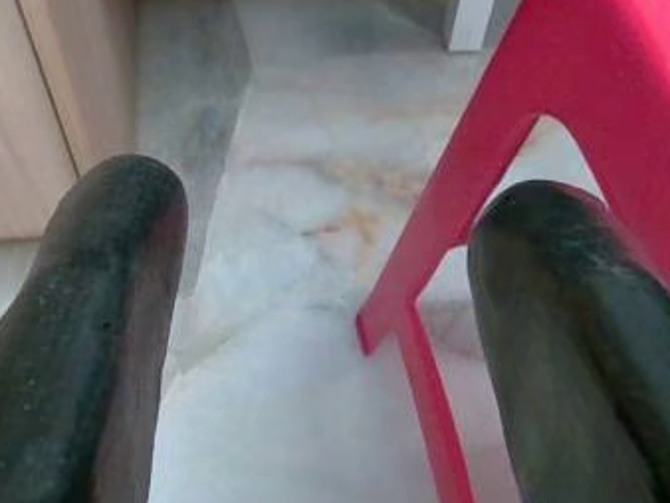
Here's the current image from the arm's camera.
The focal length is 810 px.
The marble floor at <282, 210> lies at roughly 78.1 cm from the camera.
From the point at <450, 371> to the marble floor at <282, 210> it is 22.0 cm.
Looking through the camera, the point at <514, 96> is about 38.6 cm away.
